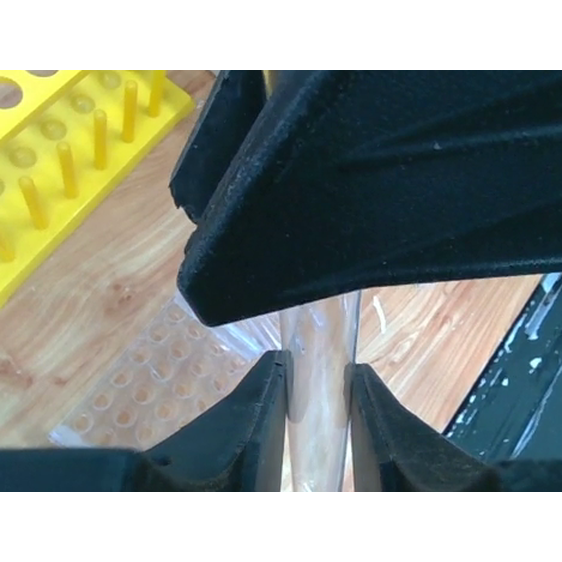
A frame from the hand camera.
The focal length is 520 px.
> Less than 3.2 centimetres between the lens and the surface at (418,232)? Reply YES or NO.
NO
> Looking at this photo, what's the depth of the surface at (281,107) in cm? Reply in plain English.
Depth: 6.5 centimetres.
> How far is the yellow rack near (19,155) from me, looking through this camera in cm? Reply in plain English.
I'd say 39.2 centimetres.
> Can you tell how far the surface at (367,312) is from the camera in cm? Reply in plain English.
I'd say 45.2 centimetres.
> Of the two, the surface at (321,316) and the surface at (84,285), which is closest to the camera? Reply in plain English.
The surface at (321,316) is closer.
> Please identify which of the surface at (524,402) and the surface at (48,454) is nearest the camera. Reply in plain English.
The surface at (48,454), it seems.
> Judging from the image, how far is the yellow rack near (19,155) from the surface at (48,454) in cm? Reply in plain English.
Roughly 41.0 centimetres.
